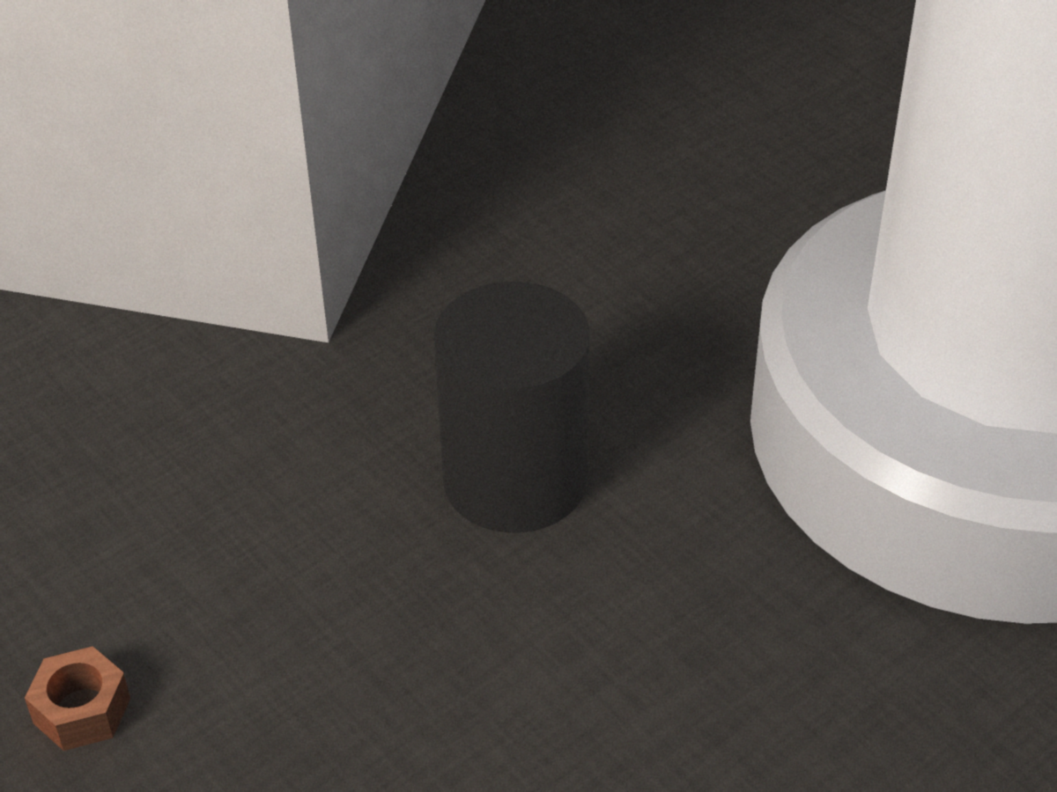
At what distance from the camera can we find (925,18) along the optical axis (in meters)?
0.327

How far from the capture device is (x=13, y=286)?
17.42 inches

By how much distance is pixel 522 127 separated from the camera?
48.6 cm

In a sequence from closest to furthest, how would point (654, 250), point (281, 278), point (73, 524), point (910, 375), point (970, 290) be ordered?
point (970, 290) → point (910, 375) → point (73, 524) → point (281, 278) → point (654, 250)

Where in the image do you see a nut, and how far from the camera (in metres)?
(70, 680), 0.360 metres

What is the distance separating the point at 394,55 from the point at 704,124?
88mm

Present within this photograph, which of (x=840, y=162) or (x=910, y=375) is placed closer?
(x=910, y=375)

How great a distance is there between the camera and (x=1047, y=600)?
1.186 feet

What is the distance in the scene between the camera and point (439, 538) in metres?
0.389

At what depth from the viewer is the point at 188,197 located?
409 millimetres

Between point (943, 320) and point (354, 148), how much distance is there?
145 mm

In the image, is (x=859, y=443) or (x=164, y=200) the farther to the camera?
(x=164, y=200)

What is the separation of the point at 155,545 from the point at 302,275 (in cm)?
7.0

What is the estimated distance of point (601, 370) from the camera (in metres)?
0.423

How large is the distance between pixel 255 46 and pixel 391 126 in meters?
0.081

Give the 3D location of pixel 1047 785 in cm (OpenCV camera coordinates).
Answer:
(9.5, 7.1, 34.5)

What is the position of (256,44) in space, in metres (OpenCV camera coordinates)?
(-0.054, -0.070, 0.375)

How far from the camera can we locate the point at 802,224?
45.8 centimetres
